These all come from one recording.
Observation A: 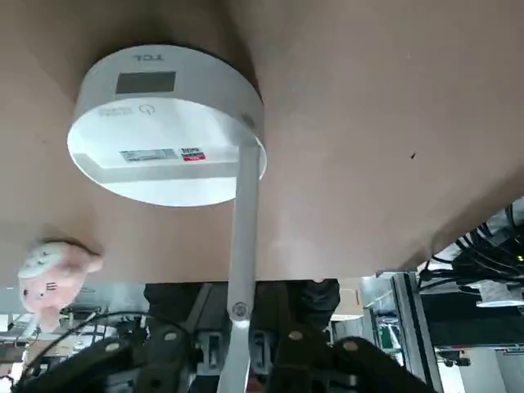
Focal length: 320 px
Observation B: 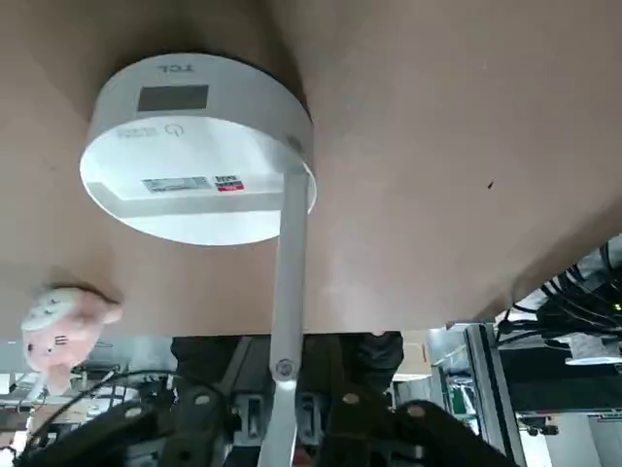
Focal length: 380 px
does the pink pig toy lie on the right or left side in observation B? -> left
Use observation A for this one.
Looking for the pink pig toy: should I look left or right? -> left
